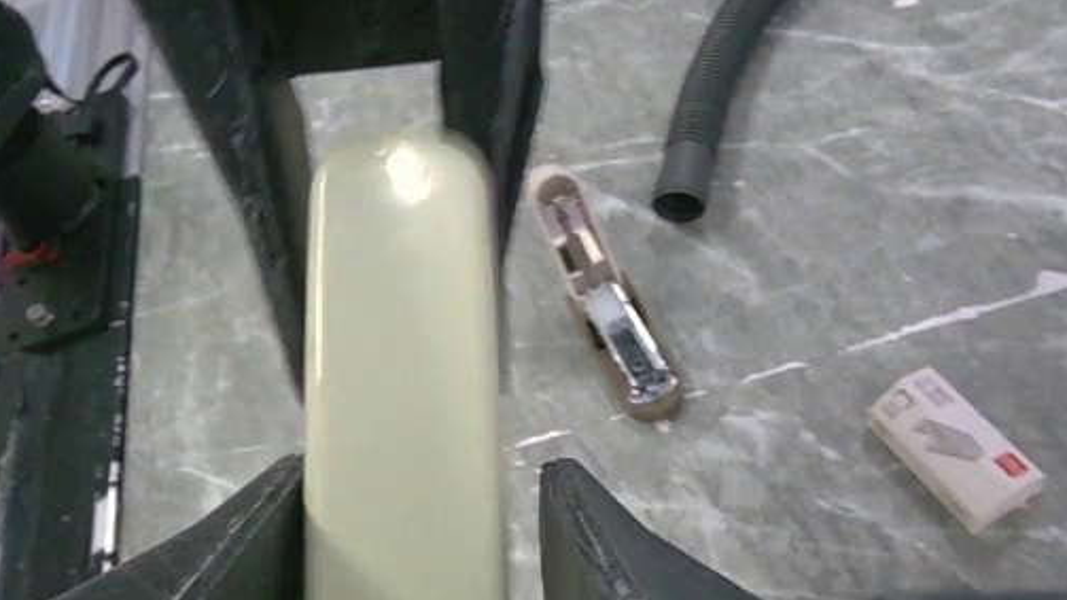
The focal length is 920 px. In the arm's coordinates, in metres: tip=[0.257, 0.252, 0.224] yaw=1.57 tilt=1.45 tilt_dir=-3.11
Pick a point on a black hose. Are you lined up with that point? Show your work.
Black hose: pixel (762, 3)
Spot straight below the gripper: (428, 480)
Offset right in the image: about 0.103 m
Offset up in the image: about 0.337 m
Image right, in the arm's axes = (cos(yaw), sin(yaw)) = (cos(1.57), sin(1.57)) = (0.001, 1.000)
Image up, in the arm's axes = (-sin(yaw), cos(yaw)) = (-1.000, 0.001)
Move = offset right * image right + offset up * image up = 0.103 * (0.001, 1.000) + 0.337 * (-1.000, 0.001) = (-0.337, 0.103) m
Goal = tip + move = (0.257, 0.252) + (-0.337, 0.103) = (-0.080, 0.355) m
Length of the move = sqrt((-0.337)^2 + 0.103^2) = 0.352 m
Lined up (within 0.02 m)? 0.352 >= 0.02, so no
